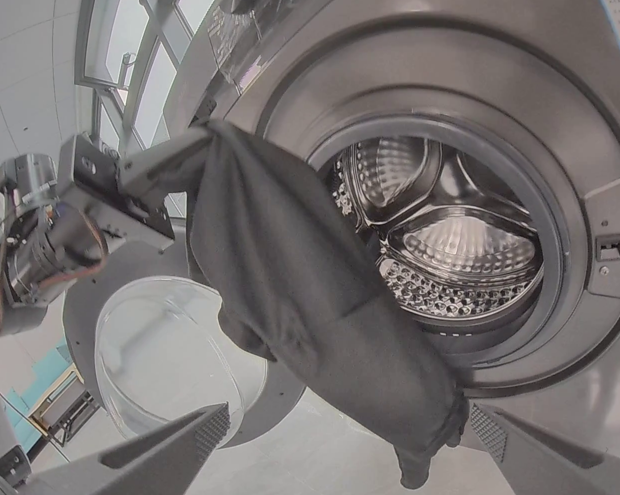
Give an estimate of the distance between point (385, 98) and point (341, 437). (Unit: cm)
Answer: Best guess: 73.9 centimeters.
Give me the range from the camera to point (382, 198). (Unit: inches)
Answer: That's 23.2 inches.
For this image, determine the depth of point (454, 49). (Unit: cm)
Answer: Looks like 13.7 centimeters.
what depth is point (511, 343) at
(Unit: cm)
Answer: It's 21.5 centimeters away.
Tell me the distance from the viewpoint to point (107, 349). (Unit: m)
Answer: 0.344 meters from the camera.
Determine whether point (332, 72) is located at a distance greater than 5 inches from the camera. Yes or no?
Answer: Yes.
